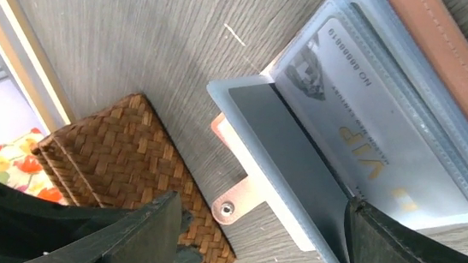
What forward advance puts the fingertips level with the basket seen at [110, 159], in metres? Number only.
0.108
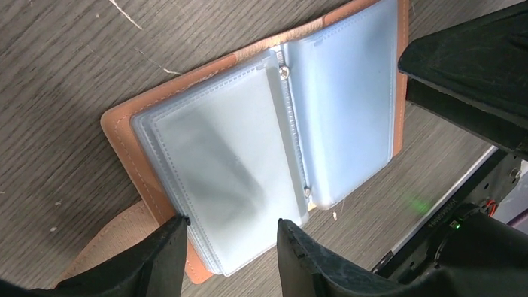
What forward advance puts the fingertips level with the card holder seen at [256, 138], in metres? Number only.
0.027
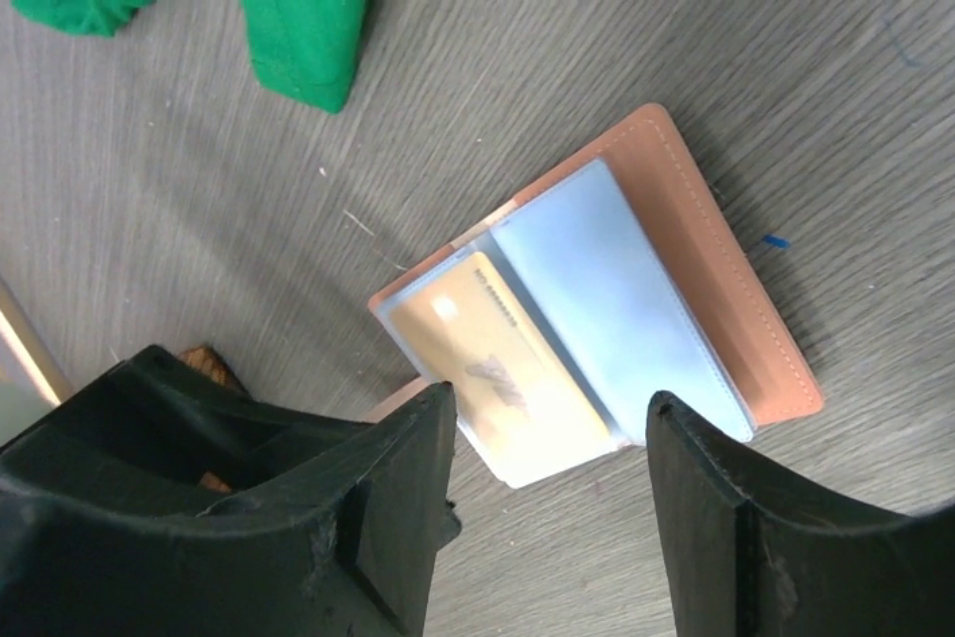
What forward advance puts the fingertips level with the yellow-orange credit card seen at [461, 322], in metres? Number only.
0.062
